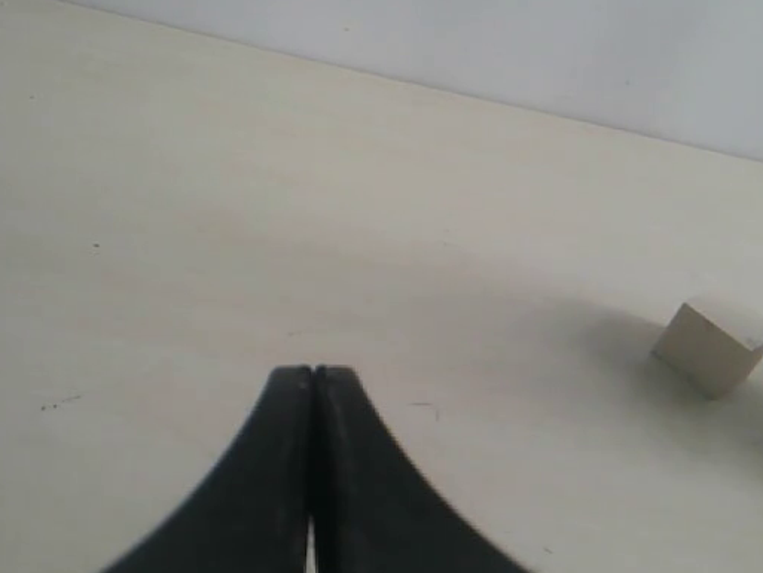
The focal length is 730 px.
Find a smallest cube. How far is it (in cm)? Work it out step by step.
Position in the image: (717, 347)
Edge pixels: (687, 377), (739, 308)
Apparent span = √((739 − 687)² + (377 − 308)²) = 86 px
Actual span ≈ 4.7 cm
Depth = focal length × actual span / apparent span = 730 × 4.7 / 86 = 39.9 cm
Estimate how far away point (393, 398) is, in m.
0.36
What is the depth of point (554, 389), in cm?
38.7
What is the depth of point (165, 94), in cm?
57.3
